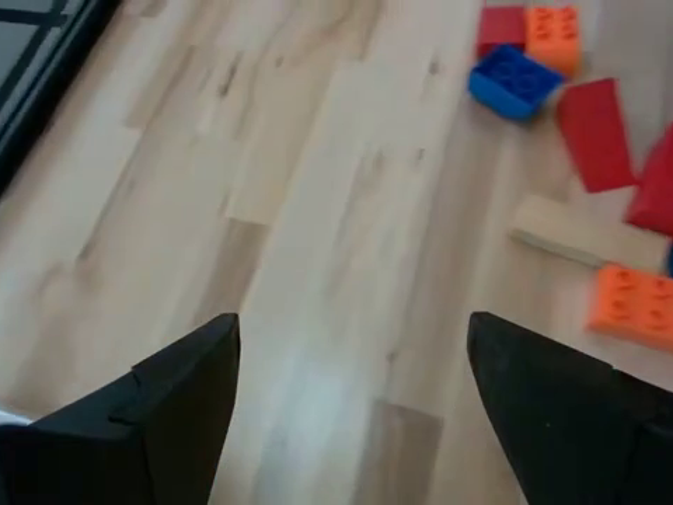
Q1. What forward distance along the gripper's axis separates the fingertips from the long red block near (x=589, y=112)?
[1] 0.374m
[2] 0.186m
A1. 2

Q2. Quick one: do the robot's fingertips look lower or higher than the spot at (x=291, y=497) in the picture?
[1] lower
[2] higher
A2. 2

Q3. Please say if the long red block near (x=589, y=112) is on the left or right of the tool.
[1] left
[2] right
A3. 2

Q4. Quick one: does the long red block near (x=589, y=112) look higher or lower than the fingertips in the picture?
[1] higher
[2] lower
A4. 1

